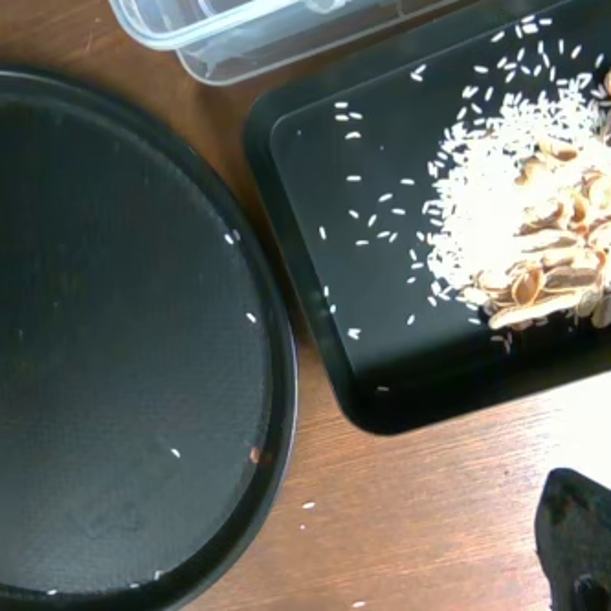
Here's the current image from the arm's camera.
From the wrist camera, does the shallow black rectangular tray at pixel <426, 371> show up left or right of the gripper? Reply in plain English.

Right, as far as I can tell.

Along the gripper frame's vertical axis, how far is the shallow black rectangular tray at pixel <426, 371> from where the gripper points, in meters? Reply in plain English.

Go 0.116 m down.

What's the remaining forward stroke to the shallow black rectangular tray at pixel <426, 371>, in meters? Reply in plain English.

Estimated 0.214 m.

